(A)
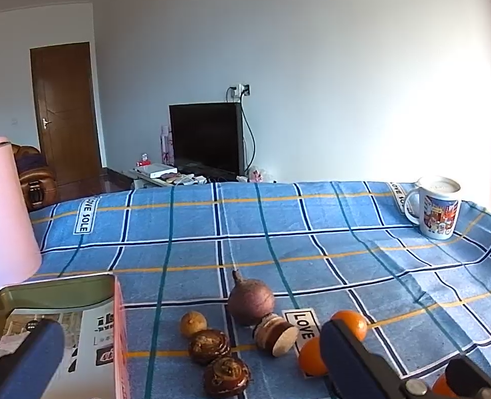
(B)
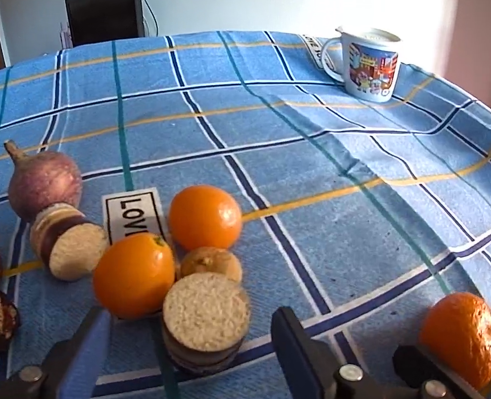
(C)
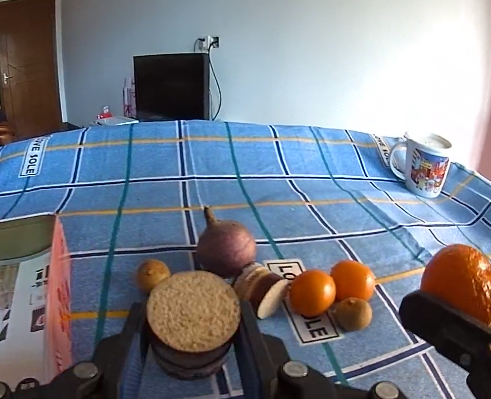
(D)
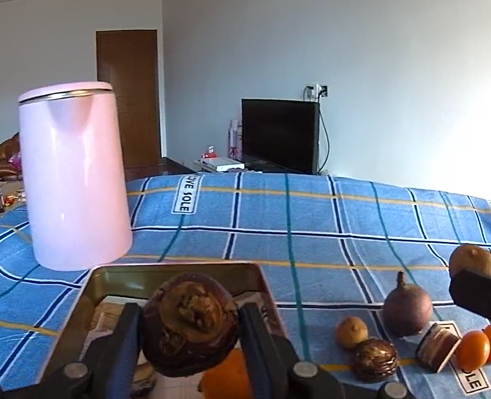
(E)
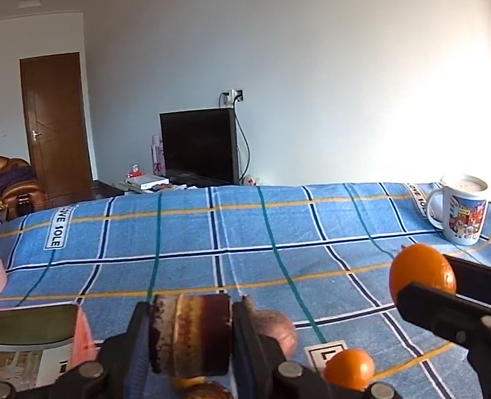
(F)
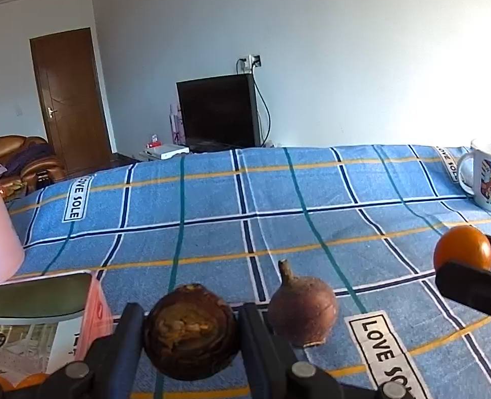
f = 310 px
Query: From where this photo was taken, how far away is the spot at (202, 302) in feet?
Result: ~0.4 feet.
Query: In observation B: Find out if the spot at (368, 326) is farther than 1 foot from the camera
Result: No.
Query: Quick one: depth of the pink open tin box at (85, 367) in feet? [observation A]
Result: ~0.7 feet.
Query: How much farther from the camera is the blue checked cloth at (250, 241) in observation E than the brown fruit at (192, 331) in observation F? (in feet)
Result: 1.1 feet.
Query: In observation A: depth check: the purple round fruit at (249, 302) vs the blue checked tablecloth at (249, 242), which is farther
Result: The blue checked tablecloth.
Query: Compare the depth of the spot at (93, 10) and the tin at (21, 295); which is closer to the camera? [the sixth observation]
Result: The tin at (21, 295).
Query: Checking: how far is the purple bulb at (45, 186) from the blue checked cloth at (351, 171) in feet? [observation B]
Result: ~0.7 feet.
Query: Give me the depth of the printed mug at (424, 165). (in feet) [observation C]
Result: ~1.5 feet.
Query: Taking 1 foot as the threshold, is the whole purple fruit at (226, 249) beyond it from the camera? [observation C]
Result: No.
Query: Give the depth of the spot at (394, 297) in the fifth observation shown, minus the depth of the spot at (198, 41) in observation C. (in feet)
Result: -5.2 feet.
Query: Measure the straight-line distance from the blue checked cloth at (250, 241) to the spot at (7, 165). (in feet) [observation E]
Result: ~12.4 feet.
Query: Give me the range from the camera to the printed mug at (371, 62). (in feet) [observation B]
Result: ~1.2 feet.
